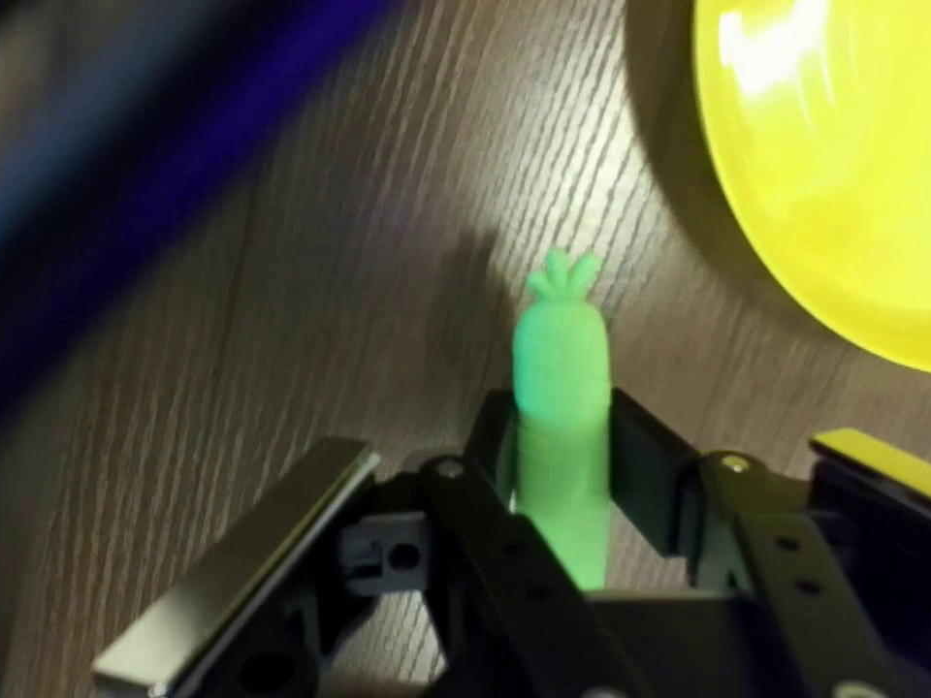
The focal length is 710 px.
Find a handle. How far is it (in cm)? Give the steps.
Position in the image: (561, 349)
Edges: (516, 417), (609, 419)
Apparent span = sqrt((609 - 516)^2 + (419 - 417)^2) = 93 px
Actual span ≈ 2.0 cm
Distance = focal length * actual span / apparent span = 710 * 2.0 / 93 = 15.3 cm
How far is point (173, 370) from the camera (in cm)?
18.1
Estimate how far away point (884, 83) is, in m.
0.186
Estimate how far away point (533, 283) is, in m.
0.161
